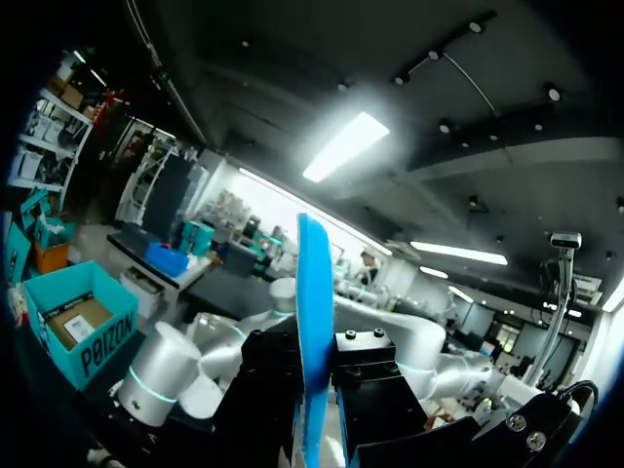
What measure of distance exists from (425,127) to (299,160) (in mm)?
3041

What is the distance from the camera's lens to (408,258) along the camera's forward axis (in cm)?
551.2

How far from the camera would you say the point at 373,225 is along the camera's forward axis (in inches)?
216.99

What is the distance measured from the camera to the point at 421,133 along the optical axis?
2.085 meters

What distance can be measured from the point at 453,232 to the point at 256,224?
15.590ft

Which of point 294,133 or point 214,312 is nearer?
point 214,312

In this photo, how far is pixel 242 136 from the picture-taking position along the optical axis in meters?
4.560

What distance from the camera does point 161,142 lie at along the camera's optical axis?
350.7 cm

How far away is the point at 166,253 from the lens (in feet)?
4.032

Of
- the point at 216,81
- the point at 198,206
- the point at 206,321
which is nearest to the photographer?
the point at 206,321

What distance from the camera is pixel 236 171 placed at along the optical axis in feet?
17.462

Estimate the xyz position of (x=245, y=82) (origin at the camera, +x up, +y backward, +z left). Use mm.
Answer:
(2609, -2518, 1205)

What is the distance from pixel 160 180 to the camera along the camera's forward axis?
1.447m

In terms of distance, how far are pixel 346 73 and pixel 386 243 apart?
4.502 metres

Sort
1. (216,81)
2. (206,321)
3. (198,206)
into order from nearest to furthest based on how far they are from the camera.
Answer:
1. (206,321)
2. (216,81)
3. (198,206)

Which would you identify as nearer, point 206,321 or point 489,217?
point 206,321

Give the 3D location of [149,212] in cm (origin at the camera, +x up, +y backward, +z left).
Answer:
(25.6, -141.5, 154.7)

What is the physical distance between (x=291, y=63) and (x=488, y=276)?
6.785 meters

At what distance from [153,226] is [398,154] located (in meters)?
3.181

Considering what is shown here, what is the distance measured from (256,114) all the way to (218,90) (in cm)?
99.9

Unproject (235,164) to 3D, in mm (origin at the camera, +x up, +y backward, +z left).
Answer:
(2106, -5154, 2298)

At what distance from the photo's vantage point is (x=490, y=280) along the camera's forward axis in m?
4.543
